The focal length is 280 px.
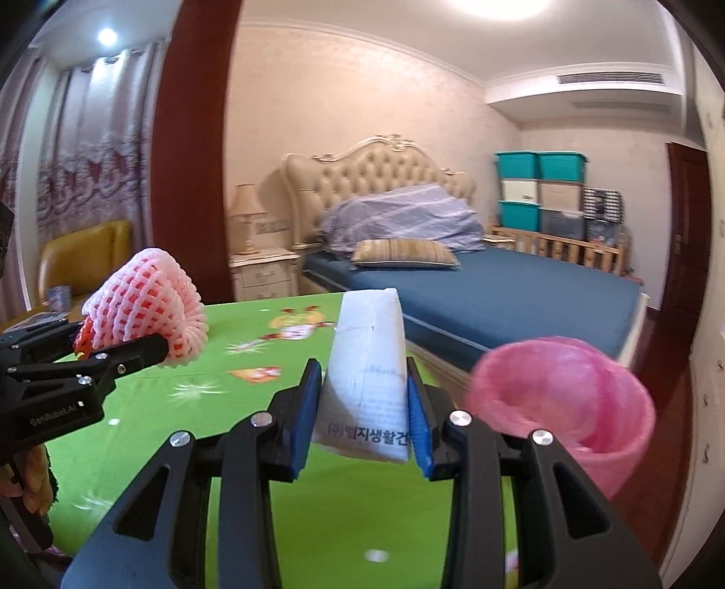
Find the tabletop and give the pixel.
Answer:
[340, 521]

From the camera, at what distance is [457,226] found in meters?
2.000

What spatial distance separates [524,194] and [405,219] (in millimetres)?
2018

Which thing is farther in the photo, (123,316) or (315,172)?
(315,172)

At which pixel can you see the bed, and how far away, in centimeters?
(499, 295), 102.6 centimeters

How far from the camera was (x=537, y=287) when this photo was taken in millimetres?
1121

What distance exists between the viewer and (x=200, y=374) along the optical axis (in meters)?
0.327

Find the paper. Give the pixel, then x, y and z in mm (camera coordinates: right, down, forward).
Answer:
(367, 376), at (2, 29, 100)

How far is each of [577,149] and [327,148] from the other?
11.099ft

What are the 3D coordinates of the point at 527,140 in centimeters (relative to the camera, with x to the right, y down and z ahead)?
(256.0, -243.9, 325.3)

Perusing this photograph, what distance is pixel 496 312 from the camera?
84.9cm

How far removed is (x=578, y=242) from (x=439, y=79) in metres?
2.396

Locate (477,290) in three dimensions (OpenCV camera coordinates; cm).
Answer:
(48.1, -3.3, 109.0)

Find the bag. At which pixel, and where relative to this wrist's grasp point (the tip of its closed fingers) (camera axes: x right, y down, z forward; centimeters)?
[567, 403], offset (31.0, 12.3, 18.8)

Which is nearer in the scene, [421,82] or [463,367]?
[463,367]

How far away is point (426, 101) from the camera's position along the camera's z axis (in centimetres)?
241.3

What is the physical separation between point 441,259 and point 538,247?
217.5 centimetres

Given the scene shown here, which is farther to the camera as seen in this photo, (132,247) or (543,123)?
(543,123)

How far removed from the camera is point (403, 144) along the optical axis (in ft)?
7.624

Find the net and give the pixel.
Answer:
(145,304)

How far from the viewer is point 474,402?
0.245m

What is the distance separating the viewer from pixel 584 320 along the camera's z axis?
74.5 cm
